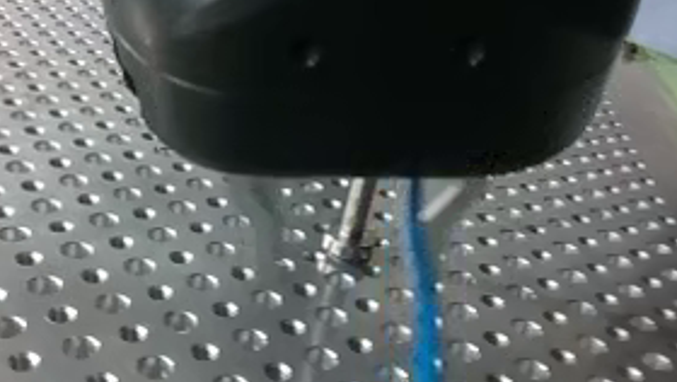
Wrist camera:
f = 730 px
- depth offset the spot at (68, 107) relative to the spot at (226, 197) (cm): 4
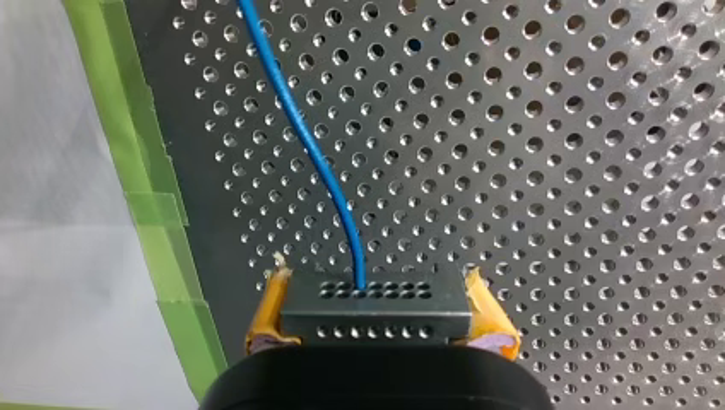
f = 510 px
- depth offset the spot at (141, 292) relative to the spot at (455, 122) (cm): 11
